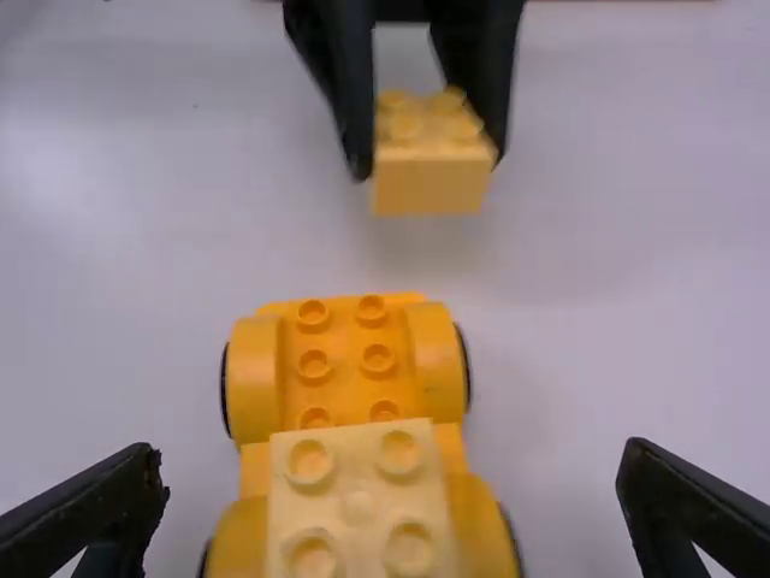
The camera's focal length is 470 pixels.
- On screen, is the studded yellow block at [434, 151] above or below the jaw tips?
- Above
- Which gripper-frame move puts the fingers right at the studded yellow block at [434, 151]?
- Right: 1.2 centimeters; up: 5.2 centimeters; forward: 5.9 centimeters
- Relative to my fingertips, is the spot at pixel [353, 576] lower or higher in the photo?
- Lower
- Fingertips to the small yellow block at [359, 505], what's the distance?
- Around 1.4 centimeters
